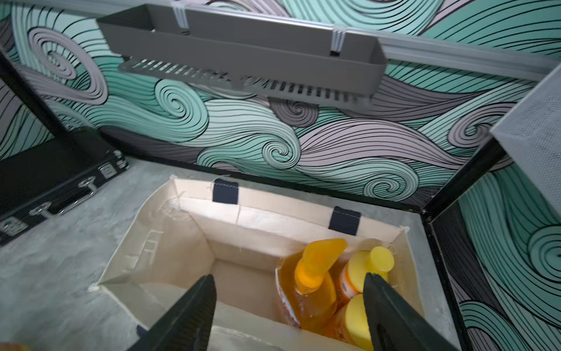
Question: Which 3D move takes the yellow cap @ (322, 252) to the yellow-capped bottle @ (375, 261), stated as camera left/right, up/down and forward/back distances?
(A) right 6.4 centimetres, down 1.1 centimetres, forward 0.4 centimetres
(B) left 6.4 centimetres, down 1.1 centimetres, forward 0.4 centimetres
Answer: (A) right 6.4 centimetres, down 1.1 centimetres, forward 0.4 centimetres

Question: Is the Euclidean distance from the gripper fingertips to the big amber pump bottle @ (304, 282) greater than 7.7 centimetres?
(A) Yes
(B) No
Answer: (A) Yes

